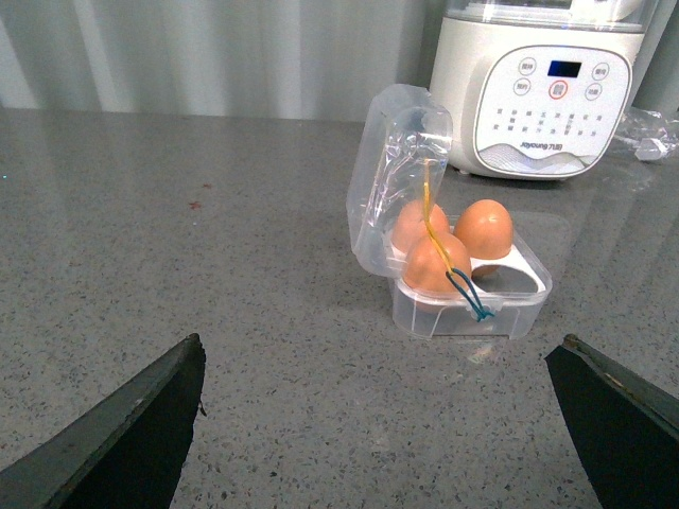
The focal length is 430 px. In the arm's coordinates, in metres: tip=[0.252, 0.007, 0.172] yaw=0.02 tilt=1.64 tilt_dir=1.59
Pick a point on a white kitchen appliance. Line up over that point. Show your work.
White kitchen appliance: pixel (542, 94)
Where the gripper would land: below the image
Offset right in the image ≈ 0.201 m
Offset up in the image ≈ 0.374 m
Image right, in the arm's axes = (cos(yaw), sin(yaw)) = (cos(0.02), sin(0.02)) = (1.000, 0.020)
Image up, in the arm's axes = (-sin(yaw), cos(yaw)) = (-0.020, 1.000)
Move = offset right × image right + offset up × image up = 0.201 × (1.000, 0.020) + 0.374 × (-0.020, 1.000) = (0.194, 0.378) m
New position = tip + move = (0.252, 0.007) + (0.194, 0.378) = (0.446, 0.385) m
Length of the move = √(0.194² + 0.378²) = 0.425 m
Lined up already (within 0.02 m)? 0.425 ≥ 0.02, so no
